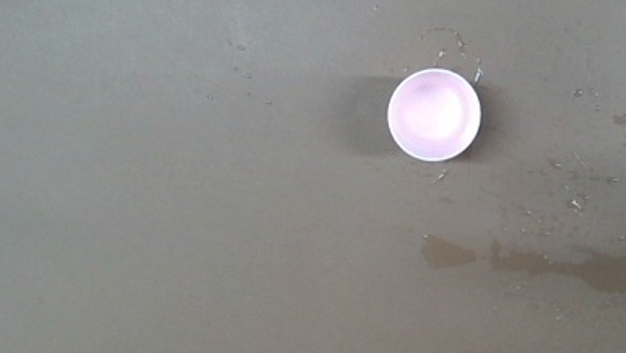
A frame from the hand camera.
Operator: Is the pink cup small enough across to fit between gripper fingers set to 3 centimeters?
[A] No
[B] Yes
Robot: [A] No
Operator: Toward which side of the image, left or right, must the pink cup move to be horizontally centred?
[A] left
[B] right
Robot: [A] left
